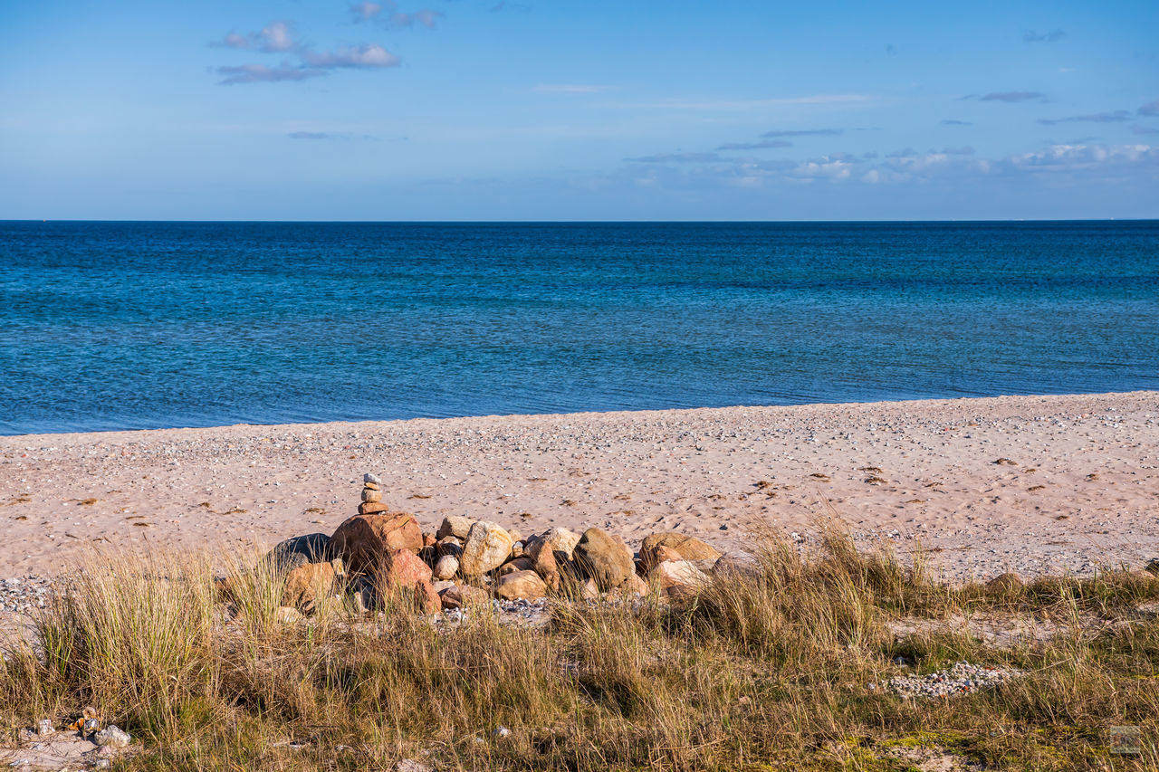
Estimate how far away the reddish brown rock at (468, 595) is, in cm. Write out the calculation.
Endpoints: (440, 598), (489, 595)
Actual size: about 34.8 cm
Size in the image = sqrt((489 - 440)^2 + (598 - 595)^2) = 49 px
Focal length: about 890 px
Distance = focal length * actual size / size in the image = 890 * 34.8 / 49 = 632.1 cm
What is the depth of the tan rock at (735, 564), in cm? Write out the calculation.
Endpoints: (711, 568), (759, 566)
Actual size: about 33.2 cm
Size in the image = sqrt((759 - 711)^2 + (568 - 566)^2) = 48 px
Distance = focal length * actual size / size in the image = 890 * 33.2 / 48 = 615.6 cm
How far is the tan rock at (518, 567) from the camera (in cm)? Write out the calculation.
Endpoints: (499, 569), (531, 563)
Actual size: about 25.9 cm
Size in the image = sqrt((531 - 499)^2 + (569 - 563)^2) = 33 px
Distance = focal length * actual size / size in the image = 890 * 25.9 / 33 = 698.5 cm
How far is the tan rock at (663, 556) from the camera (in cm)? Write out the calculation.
Endpoints: (639, 569), (679, 553)
Actual size: about 34.9 cm
Size in the image = sqrt((679 - 639)^2 + (569 - 553)^2) = 43 px
Distance = focal length * actual size / size in the image = 890 * 34.9 / 43 = 722.3 cm
